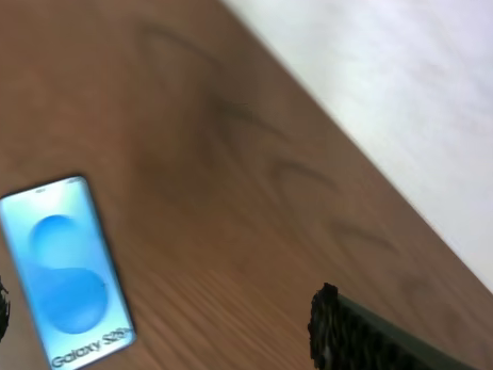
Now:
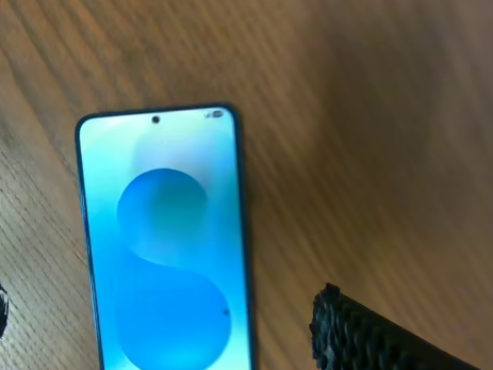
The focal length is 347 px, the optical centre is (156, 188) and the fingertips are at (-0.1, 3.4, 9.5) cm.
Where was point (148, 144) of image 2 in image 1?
[39, 204]
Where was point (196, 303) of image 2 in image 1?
[86, 285]
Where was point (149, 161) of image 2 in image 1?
[42, 213]
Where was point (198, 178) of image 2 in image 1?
[72, 216]
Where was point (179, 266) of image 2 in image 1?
[71, 266]
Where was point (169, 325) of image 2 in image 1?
[73, 302]
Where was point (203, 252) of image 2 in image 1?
[83, 255]
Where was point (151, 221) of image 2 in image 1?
[51, 244]
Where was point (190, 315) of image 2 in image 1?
[84, 293]
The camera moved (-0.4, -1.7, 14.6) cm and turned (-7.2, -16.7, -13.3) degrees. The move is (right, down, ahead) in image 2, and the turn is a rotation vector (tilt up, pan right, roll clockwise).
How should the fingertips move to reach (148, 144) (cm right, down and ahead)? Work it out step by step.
In image 1: (39, 204)
Lens distortion: small
Without the rotation = (39, 204) rotated by (7.2, 16.7, 13.3) degrees = (148, 146)
Shift in y = 146 - 144 = 2 px, too small to triangulate
Depth by eye ≈ 16.4 cm
Right of the camera = (x - centre x) * depth / focal length = (148 - 156) * 16.4 / 347 = -0.4 cm
Down from the camera = (y - centre y) * depth / focal length = (144 - 188) * 16.4 / 347 = -2.1 cm
Offset = (right, down, depth) - fingertips = (-0.4, -2.1, 16.4) - (-0.1, 3.4, 9.5) = (-0.3, -5.5, 6.9) cm
Would closing now pinch that exact spot? no
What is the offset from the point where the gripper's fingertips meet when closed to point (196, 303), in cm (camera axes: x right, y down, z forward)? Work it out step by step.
In image 1: (86, 285)
Lens distortion: small
Without the rotation = (86, 285) rotated by (7.2, 16.7, 13.3) degrees = (173, 232)
Shift in y = 232 - 303 = -71 px
Pixels from centre = 232 - 188 = 44 px
Depth = (focal length * move down - pixels from centre * move ahead) / shift = (347 * (-1.7) - 44 * 14.6) / (-71) = (-589.9 - 642.4) / (-71) = -1232.3 / (-71) = 17.4 cm
Right of the camera = (x - centre x) * depth / focal length = (196 - 156) * 17.4 / 347 = 2.0 cm
Down from the camera = (y - centre y) * depth / focal length = (303 - 188) * 17.4 / 347 = 5.8 cm
Offset = (right, down, depth) - fingertips = (2.0, 5.8, 17.4) - (-0.1, 3.4, 9.5) = (2.1, 2.4, 7.9) cm
Would closing now pinch that exact spot? no
